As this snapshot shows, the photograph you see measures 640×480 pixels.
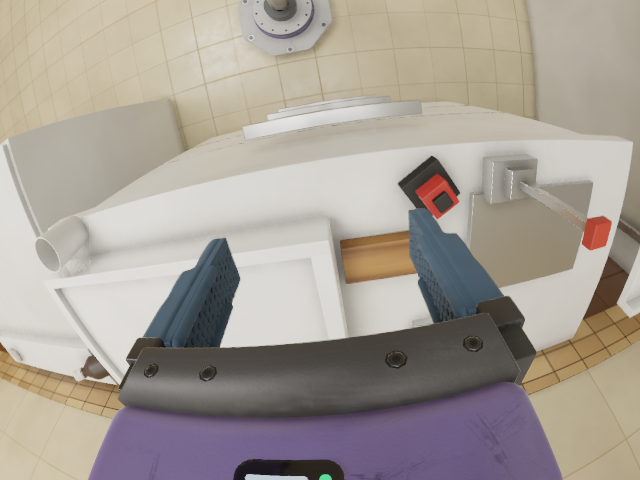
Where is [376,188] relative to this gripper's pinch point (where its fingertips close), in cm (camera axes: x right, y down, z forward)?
(7.3, -7.0, 21.7)

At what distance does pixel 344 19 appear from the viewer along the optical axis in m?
0.942

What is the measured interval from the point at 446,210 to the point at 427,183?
3.9 centimetres

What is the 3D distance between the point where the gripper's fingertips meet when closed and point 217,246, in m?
0.052

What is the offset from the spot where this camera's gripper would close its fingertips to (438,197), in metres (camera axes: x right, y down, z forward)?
(0.134, -0.051, 0.157)

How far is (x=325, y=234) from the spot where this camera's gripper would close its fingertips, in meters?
0.188

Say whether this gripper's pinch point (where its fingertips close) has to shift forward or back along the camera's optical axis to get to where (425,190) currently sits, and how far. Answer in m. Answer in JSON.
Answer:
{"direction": "forward", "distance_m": 0.171}

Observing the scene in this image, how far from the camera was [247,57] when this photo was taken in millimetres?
1019

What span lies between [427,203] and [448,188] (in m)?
0.031

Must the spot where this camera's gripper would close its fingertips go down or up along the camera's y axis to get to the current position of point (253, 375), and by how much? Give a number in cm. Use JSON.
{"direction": "down", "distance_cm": 2.7}

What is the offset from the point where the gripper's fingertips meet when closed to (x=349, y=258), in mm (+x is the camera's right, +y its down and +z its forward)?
(40, 21, 238)

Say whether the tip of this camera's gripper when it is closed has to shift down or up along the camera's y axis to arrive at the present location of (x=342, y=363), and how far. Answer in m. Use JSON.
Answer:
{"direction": "down", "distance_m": 0.023}

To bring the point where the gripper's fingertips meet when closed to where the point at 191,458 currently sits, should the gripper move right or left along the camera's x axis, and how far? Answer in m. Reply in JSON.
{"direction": "left", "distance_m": 0.024}

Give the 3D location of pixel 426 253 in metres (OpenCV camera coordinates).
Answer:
(0.042, 0.005, 0.110)

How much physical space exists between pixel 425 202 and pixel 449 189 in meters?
0.033

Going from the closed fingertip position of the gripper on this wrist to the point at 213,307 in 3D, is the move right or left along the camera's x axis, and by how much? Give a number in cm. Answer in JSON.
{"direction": "left", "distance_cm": 4.7}

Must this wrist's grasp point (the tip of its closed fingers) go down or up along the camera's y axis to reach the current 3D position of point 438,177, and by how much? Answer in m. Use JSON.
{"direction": "up", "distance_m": 0.077}

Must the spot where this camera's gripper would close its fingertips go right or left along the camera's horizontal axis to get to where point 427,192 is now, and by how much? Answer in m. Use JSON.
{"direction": "right", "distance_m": 0.124}

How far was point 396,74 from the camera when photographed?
3.449ft

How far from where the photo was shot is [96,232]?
403 mm
